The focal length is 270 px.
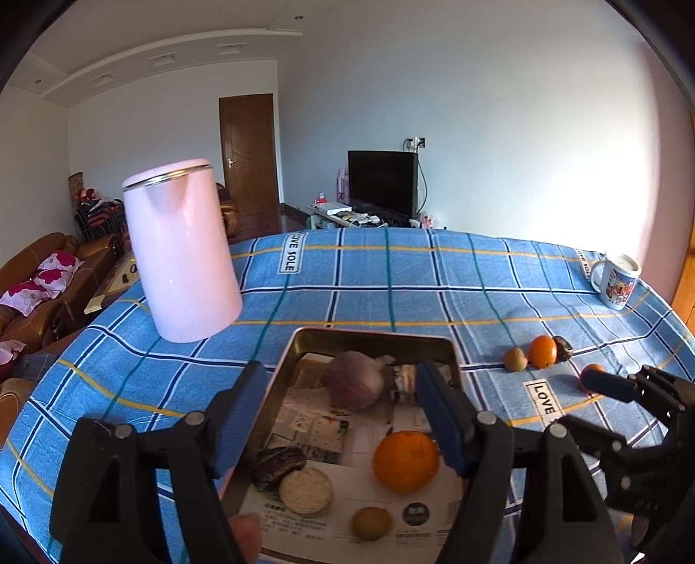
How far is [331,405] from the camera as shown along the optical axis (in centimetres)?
22.2

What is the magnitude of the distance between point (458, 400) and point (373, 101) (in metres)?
2.33

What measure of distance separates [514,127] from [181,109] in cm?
413.3

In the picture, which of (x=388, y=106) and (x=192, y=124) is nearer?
(x=388, y=106)

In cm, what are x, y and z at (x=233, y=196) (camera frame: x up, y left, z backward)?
(161.0, 172.0, -381.2)

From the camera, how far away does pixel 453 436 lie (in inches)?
2.73

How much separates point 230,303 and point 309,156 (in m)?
3.20

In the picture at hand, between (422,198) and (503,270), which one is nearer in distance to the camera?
(503,270)

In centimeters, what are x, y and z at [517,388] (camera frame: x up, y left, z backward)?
(-9.4, -18.3, -21.8)

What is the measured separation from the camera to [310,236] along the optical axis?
44.5 centimetres

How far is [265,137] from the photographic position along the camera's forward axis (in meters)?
3.63

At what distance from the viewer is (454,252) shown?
0.42m

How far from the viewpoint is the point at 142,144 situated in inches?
100.99

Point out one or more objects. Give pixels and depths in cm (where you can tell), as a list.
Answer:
- pink metal tray (373, 336): 24.1 cm
- pink kettle (182, 251): 25.6 cm
- mug (616, 277)
- dark fruit (564, 348): 22.7 cm
- kiwi (372, 523): 11.9 cm
- purple round fruit (354, 380): 20.3 cm

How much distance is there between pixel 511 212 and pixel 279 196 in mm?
3887

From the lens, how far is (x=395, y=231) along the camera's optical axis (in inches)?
17.58

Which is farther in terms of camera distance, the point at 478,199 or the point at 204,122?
the point at 204,122

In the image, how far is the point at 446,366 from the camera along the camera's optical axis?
0.744 feet
